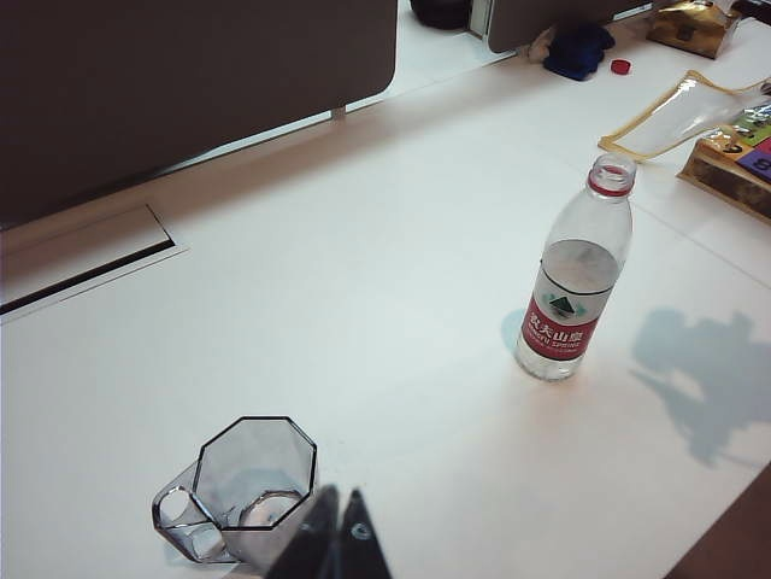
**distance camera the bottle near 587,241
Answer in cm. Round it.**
It's about 42 centimeters away.

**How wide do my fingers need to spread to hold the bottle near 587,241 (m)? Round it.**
I'd say 0.06 meters.

